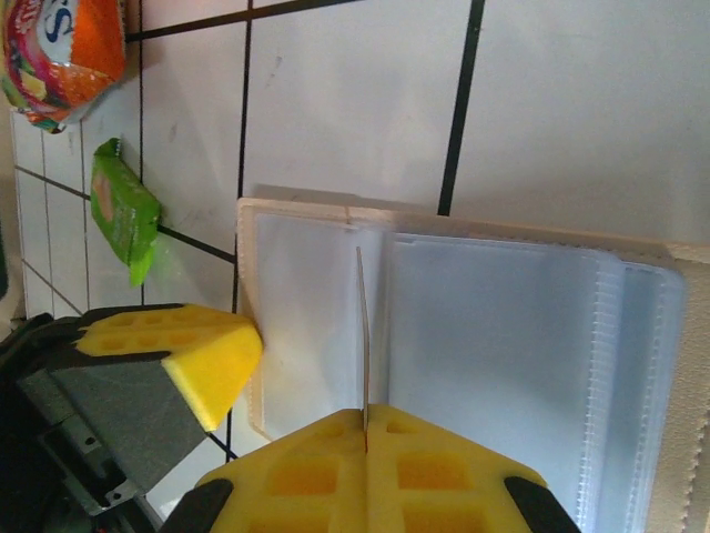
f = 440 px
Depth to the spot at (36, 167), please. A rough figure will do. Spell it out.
three hundred ninety-nine millimetres
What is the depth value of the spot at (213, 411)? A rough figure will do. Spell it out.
one hundred fifty-seven millimetres
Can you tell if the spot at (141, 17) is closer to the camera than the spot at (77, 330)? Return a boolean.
false
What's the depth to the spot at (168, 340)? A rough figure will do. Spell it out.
one hundred sixty millimetres
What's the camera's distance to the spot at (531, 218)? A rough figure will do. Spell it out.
one hundred seven millimetres
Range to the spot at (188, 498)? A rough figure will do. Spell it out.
sixty millimetres
